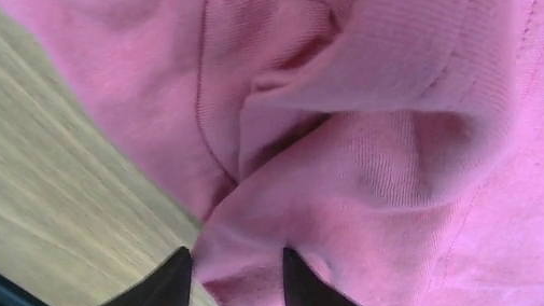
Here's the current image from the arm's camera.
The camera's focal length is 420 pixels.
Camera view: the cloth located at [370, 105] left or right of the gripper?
right
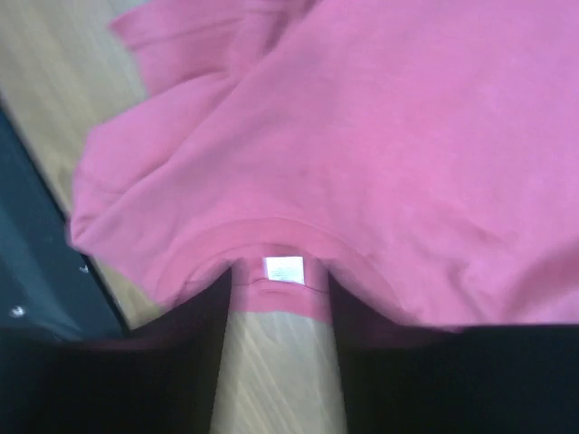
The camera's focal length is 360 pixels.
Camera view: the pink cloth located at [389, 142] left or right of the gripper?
right
